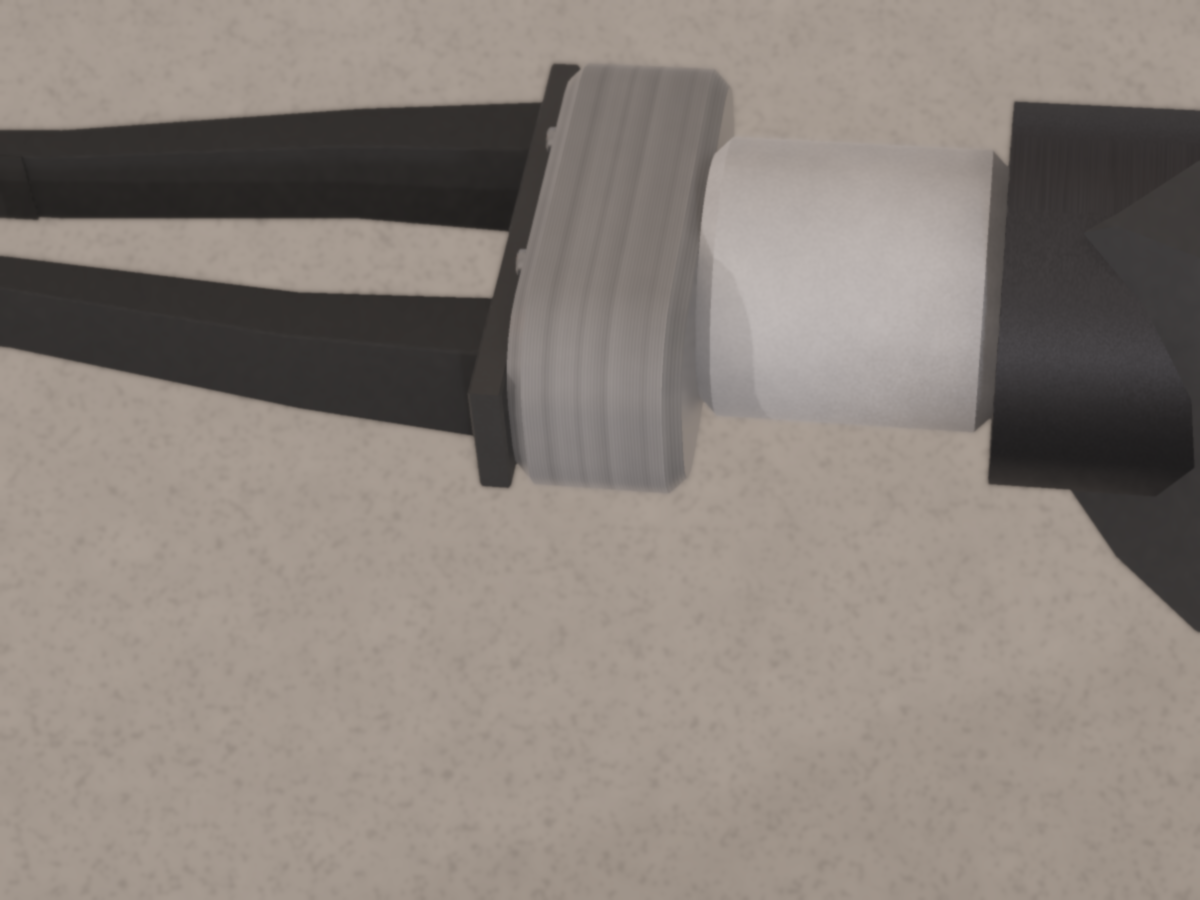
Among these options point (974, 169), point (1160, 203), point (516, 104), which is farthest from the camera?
point (516, 104)

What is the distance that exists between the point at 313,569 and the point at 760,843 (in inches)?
14.91

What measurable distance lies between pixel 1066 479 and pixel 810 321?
0.179 ft

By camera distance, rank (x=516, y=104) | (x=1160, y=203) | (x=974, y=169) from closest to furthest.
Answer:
(x=1160, y=203)
(x=974, y=169)
(x=516, y=104)

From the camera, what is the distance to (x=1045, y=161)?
1.472 feet

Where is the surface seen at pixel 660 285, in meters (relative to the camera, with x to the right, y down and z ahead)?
(0.010, -0.028, 0.451)

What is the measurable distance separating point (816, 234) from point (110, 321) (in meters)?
0.130

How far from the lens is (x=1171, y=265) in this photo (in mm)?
426

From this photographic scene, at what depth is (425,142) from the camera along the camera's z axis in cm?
49.9

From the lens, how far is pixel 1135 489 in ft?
1.528

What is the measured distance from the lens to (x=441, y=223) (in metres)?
0.512

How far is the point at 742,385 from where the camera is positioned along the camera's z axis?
46.7 cm

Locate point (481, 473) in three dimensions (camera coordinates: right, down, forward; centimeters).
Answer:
(-2.1, 0.4, 46.4)

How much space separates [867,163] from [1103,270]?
0.049m

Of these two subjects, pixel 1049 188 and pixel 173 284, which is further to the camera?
pixel 173 284

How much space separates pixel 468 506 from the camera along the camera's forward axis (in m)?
1.894

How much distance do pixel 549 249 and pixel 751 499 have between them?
144.5 cm

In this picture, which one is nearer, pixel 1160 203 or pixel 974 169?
pixel 1160 203

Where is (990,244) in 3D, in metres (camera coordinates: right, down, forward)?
(0.068, -0.036, 0.453)

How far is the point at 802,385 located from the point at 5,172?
0.164 m

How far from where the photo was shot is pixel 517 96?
211.8 cm

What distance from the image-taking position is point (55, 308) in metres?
0.480
